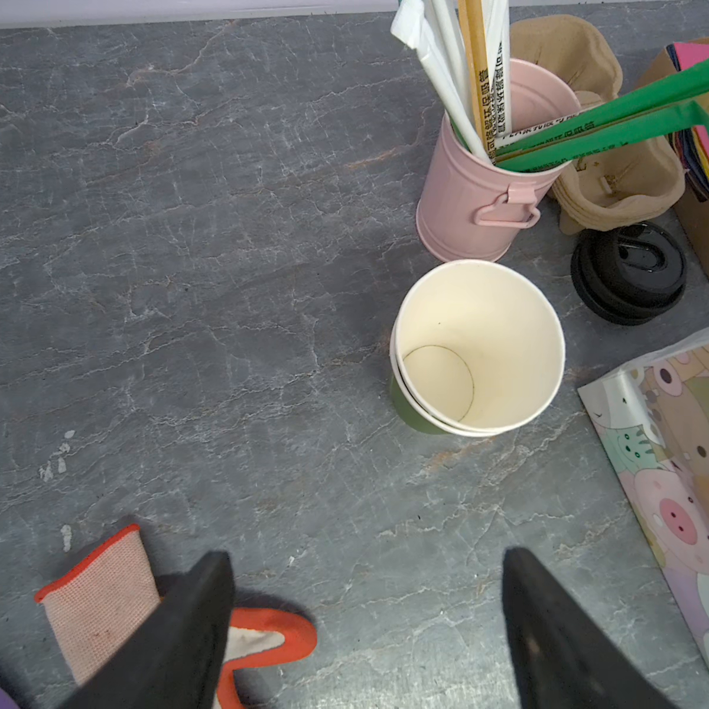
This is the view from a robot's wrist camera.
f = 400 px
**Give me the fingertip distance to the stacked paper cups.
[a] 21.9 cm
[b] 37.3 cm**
[a] 21.9 cm

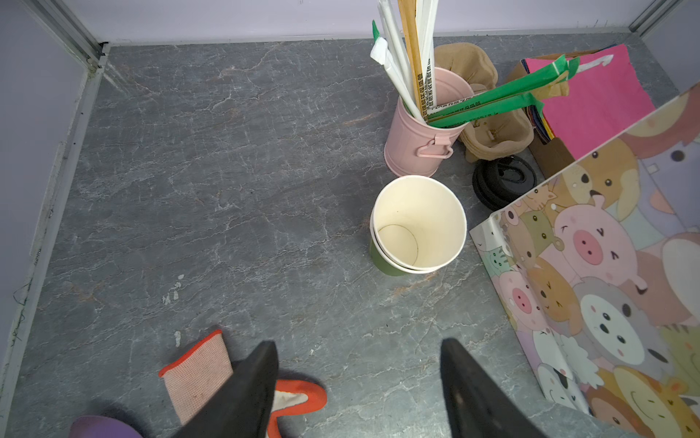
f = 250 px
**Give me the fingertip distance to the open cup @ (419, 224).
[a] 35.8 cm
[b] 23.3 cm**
[b] 23.3 cm

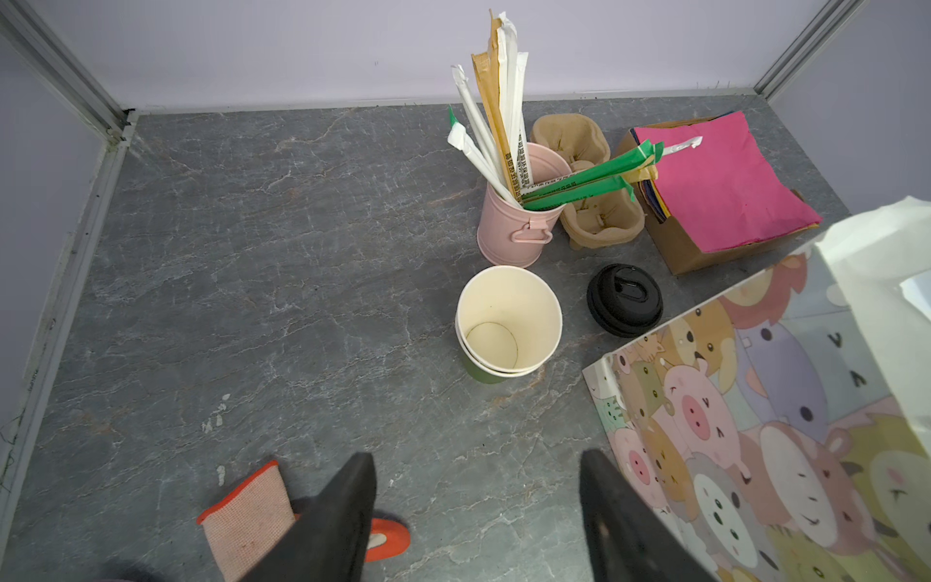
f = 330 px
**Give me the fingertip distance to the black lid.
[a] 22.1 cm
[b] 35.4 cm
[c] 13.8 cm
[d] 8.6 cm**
[b] 35.4 cm

